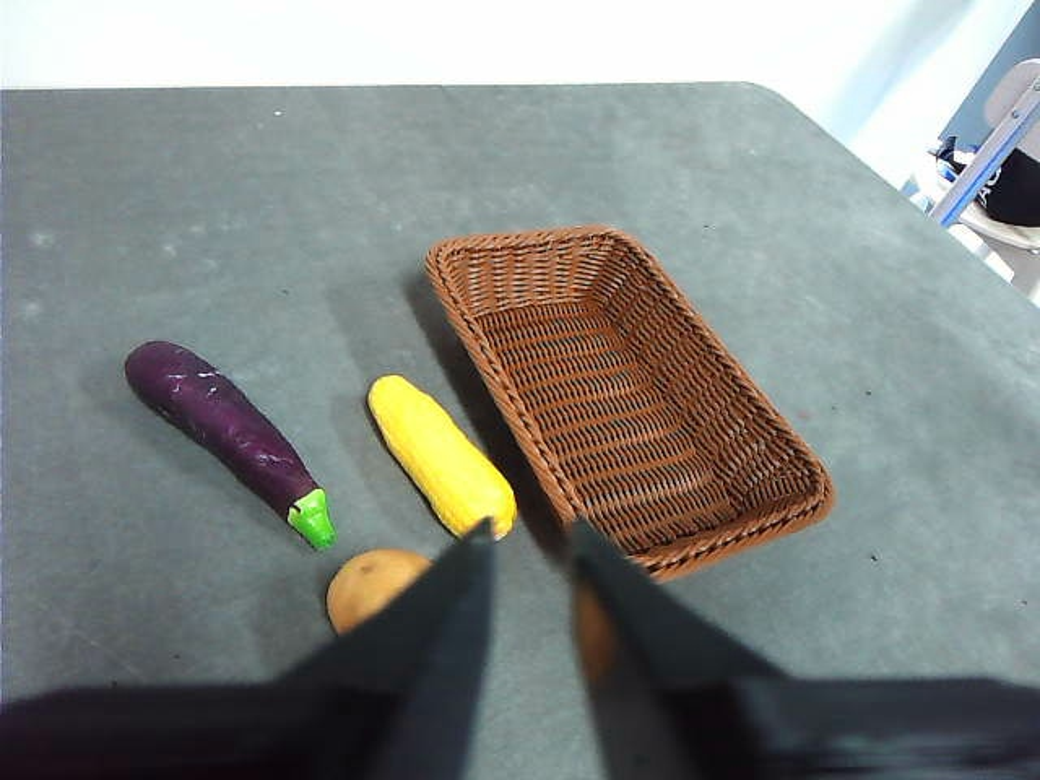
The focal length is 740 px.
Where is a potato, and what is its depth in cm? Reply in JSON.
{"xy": [376, 587], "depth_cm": 36.4}
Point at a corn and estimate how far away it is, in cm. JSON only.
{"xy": [441, 457], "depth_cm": 44.6}
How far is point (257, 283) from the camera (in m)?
0.555
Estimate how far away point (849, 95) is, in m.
1.268
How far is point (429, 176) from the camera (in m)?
0.712
